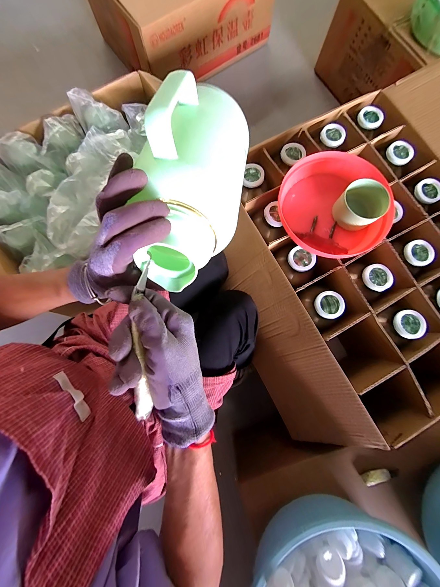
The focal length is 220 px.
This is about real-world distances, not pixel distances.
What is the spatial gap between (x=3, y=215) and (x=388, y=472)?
1276 mm

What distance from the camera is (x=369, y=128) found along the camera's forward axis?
1.821ft

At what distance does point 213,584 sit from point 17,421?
272 mm

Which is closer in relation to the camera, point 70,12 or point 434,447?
point 434,447

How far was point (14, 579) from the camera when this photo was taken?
132 mm

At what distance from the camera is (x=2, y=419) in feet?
0.519

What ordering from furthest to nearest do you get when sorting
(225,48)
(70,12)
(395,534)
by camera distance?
(70,12) → (225,48) → (395,534)

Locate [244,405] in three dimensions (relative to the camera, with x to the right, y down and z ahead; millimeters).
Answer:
(85, 391, 751)

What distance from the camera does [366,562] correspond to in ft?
1.543

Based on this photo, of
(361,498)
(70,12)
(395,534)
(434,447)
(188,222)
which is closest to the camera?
(188,222)

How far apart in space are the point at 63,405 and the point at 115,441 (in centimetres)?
7.7

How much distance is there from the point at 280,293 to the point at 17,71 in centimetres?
182.6

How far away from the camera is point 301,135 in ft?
1.796

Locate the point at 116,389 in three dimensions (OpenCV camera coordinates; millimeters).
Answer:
(-90, 84, 188)

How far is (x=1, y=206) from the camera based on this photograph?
0.614m

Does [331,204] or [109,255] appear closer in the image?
[109,255]

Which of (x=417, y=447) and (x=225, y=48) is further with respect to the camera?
(x=225, y=48)

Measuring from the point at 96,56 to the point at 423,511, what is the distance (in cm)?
224.1

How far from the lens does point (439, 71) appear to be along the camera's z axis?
525 mm

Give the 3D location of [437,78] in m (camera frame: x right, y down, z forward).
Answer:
(0.529, -0.525, 0.525)

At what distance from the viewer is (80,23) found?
1144 mm

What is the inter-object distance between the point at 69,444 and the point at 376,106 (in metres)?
0.905

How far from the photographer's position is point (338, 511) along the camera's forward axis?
43.7 cm
